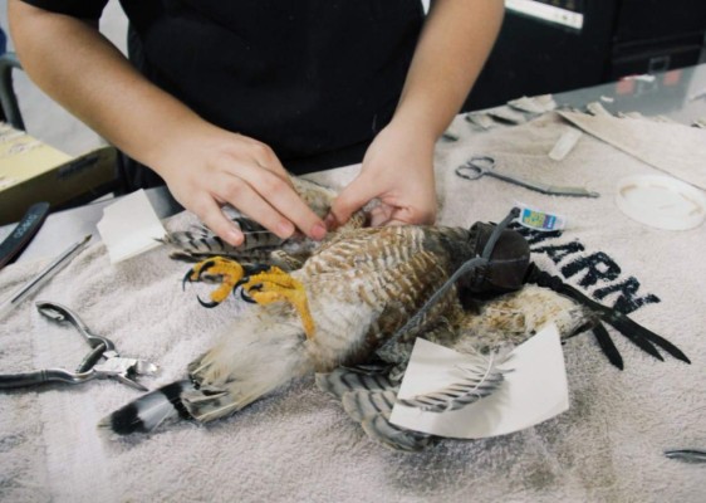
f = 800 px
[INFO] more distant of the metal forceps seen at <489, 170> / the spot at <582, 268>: metal forceps seen at <489, 170>
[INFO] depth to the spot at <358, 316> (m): 0.530
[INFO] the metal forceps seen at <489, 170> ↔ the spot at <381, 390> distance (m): 0.315
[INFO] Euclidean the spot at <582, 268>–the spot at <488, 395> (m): 0.190
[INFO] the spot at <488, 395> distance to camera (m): 0.492
